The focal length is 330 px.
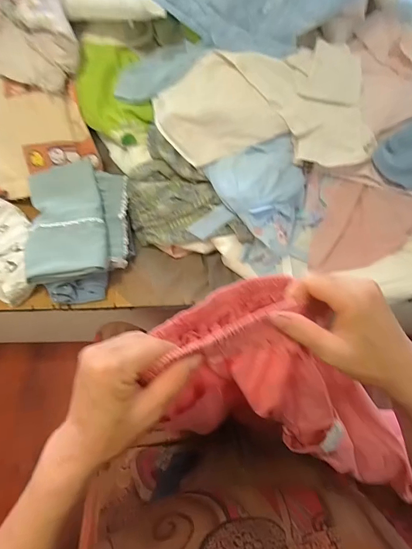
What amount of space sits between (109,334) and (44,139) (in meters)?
0.46

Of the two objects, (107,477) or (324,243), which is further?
(324,243)

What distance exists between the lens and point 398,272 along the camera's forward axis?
683mm

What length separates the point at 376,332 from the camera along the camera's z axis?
0.835 ft

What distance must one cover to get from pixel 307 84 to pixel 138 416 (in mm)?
665

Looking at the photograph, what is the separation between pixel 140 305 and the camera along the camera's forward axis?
0.72 metres

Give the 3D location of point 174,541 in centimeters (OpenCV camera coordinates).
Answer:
(-2.3, 19.5, 24.5)

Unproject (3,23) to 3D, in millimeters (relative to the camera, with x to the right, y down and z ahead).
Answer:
(-412, -509, 680)

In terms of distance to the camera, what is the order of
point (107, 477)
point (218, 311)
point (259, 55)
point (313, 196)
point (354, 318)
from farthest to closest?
point (313, 196) → point (259, 55) → point (107, 477) → point (218, 311) → point (354, 318)

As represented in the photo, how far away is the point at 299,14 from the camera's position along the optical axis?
620mm

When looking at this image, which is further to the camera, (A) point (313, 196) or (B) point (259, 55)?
(A) point (313, 196)

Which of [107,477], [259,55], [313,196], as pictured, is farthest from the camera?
[313,196]

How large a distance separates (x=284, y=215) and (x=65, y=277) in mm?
454

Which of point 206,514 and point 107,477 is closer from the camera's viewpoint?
point 206,514

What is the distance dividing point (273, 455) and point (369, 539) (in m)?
0.14

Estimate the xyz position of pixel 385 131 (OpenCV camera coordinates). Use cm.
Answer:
(36.8, -29.2, 68.5)

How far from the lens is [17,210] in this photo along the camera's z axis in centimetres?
76.3

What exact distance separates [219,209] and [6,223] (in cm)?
47.5

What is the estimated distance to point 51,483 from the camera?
25.7 cm

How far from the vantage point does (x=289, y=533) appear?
25.5cm

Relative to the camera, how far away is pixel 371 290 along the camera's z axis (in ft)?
0.85

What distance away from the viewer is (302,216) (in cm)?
74.0

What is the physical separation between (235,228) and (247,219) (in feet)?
0.10
